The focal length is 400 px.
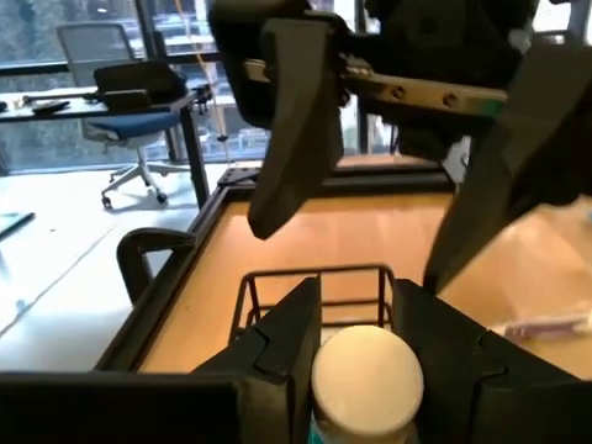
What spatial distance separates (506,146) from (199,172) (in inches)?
81.80

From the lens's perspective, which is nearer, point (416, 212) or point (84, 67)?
point (416, 212)

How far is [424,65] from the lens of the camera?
15.2 centimetres

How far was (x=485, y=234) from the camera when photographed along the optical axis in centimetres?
10.8

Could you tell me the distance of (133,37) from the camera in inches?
116.84

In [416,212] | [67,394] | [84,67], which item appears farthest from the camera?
[84,67]

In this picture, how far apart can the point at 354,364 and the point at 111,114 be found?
1854mm

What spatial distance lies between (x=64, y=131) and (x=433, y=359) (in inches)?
146.96

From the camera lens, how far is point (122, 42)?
271.1 centimetres

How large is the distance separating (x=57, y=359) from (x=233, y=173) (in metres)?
1.339

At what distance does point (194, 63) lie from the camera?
3041 mm

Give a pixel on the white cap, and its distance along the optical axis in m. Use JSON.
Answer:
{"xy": [365, 369], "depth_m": 0.079}

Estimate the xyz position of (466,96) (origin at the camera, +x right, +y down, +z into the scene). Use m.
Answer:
(0.063, -0.046, 0.144)

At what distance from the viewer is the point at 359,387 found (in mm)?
76

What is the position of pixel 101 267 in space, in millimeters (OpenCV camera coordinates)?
(-985, 230, 2080)

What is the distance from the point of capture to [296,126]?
137 mm

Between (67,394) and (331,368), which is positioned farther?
(331,368)

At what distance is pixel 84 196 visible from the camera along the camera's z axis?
2.961 m
